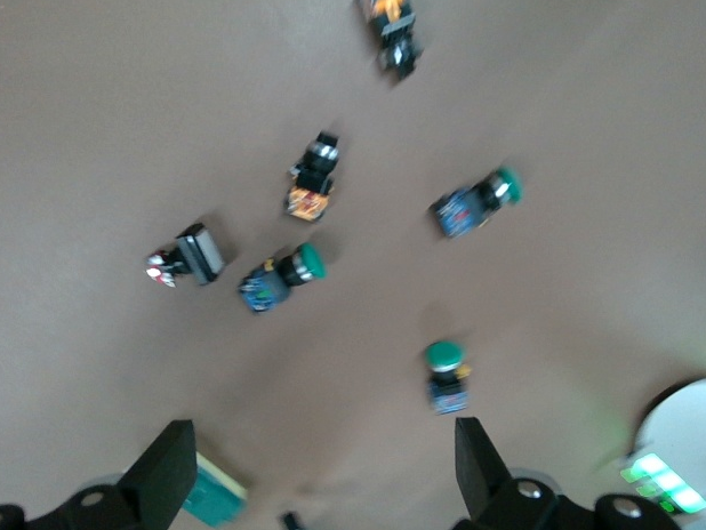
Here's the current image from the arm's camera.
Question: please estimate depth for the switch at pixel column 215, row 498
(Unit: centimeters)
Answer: 48.4 cm

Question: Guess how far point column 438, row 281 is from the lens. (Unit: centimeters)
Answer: 46.6 cm

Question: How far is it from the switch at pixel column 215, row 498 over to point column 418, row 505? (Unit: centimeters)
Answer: 26.1 cm

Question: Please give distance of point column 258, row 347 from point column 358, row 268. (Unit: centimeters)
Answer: 13.3 cm

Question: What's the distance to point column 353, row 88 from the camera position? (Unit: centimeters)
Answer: 39.0 cm

